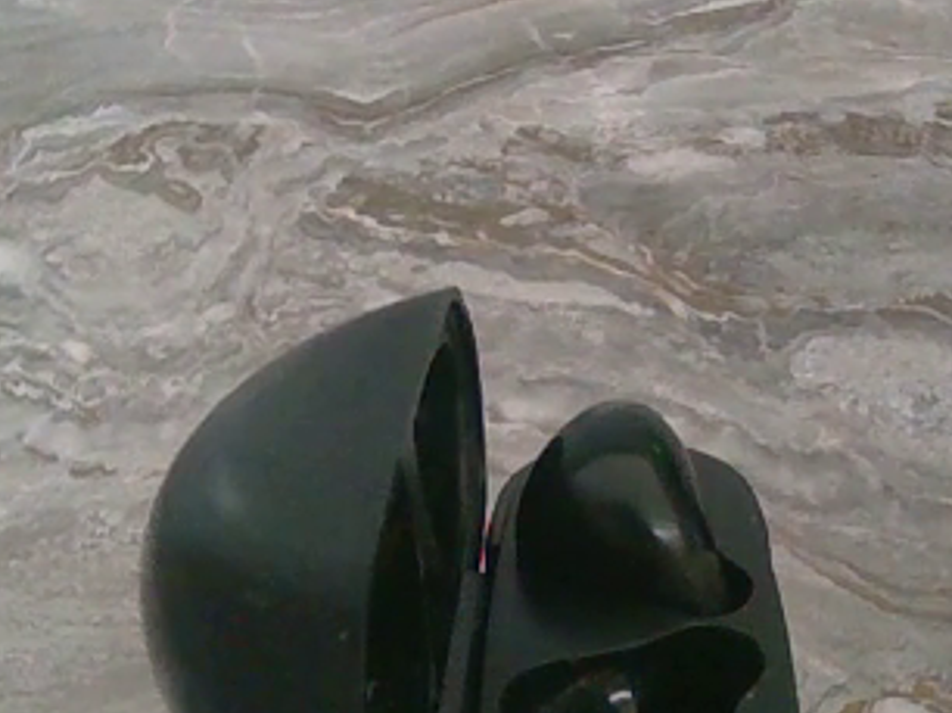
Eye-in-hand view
To push the black earbud seen at column 614, row 521 toward the lid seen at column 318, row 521, should I put my hand on the right or left side of the black earbud seen at column 614, row 521, as seen from the camera?
Answer: right
Suppose the lid is pushed on its right side, camera view. Does it slide toward the black earbud seen at column 614, row 521?
Answer: no
